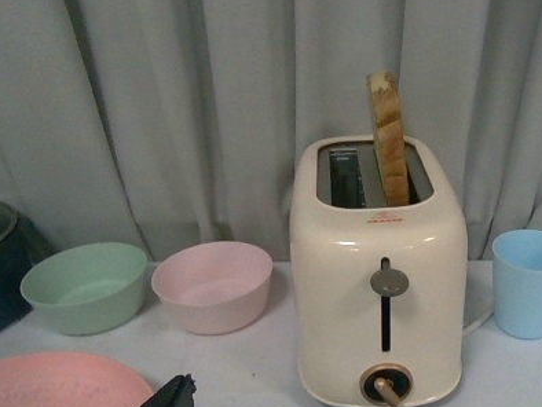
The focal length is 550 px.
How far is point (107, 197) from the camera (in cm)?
59.8
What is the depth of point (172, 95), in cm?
51.6
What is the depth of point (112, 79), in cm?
53.2
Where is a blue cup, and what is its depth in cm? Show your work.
Pixel: (541, 290)
Edge pixels: (535, 230), (535, 338)
Size in pixels = 338 - 230 = 108 px
Actual size ≈ 10.3 cm
Distance from the camera = focal length × actual size / size in pixels = 550 × 10.3 / 108 = 52.5 cm
